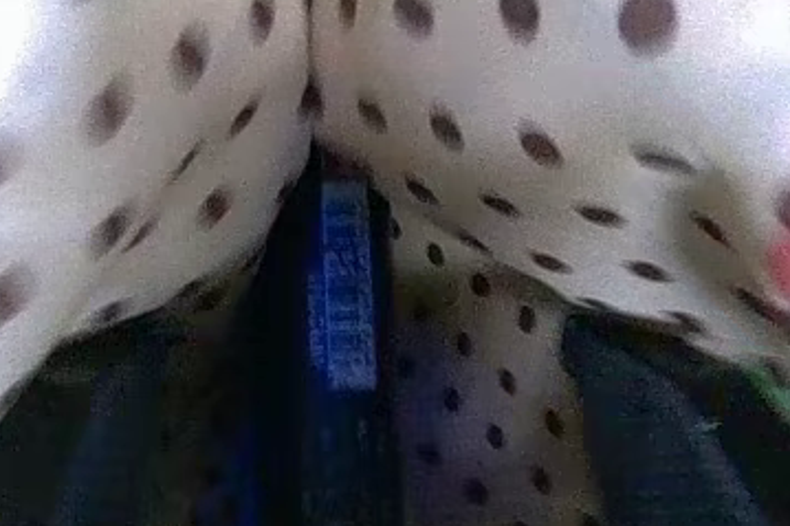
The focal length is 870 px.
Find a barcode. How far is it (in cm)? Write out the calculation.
Pixel: (348, 302)
Edge pixels: (343, 181), (351, 387)
Span in pixels = √((351 - 343)² + (387 - 181)²) = 206 px
True span ≈ 2.3 cm
Distance from the camera = focal length · true span / span in pixels = 870 · 2.3 / 206 = 9.7 cm
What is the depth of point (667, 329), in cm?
8.2
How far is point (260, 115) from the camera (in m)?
0.08
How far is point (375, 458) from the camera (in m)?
0.10
